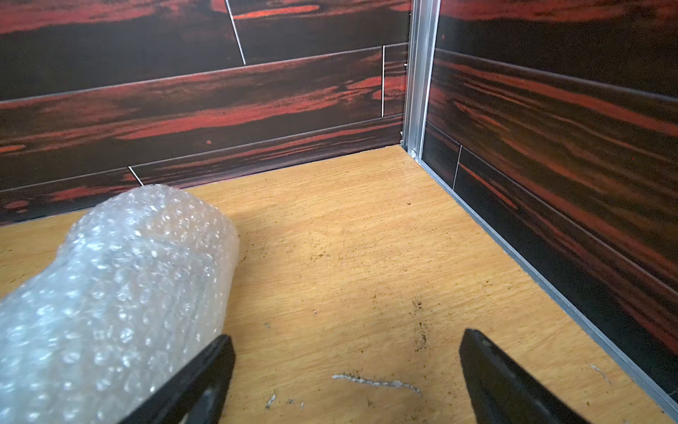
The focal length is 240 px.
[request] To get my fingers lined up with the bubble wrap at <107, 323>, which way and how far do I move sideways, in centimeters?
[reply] left 11.6 centimeters
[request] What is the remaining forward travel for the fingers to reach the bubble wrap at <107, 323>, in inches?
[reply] roughly 0.7 inches
